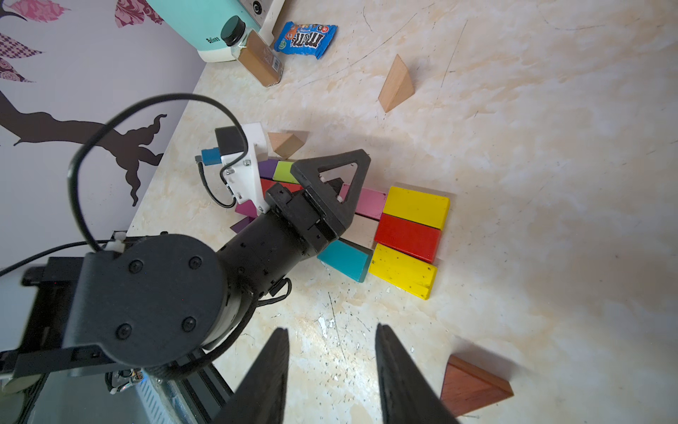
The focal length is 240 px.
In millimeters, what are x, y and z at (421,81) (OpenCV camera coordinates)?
(116, -144, 302)

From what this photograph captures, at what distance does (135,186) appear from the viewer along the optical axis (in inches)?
26.10

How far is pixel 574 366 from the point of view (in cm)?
17.5

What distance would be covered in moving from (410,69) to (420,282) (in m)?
0.253

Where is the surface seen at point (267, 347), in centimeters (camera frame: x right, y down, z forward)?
(-2.1, 4.5, 8.1)

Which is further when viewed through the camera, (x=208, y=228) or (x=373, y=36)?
(x=208, y=228)

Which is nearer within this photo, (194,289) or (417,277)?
(194,289)

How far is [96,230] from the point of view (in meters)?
0.626

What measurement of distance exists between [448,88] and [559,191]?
0.152m

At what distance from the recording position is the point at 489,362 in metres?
0.198

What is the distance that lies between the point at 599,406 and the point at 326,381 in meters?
0.217

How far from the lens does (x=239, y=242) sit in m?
0.201

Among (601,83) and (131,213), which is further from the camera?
(131,213)

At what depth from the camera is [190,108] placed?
2.051ft

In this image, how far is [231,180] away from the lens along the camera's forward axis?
235mm

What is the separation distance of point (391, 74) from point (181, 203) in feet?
1.559

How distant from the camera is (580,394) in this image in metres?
0.170
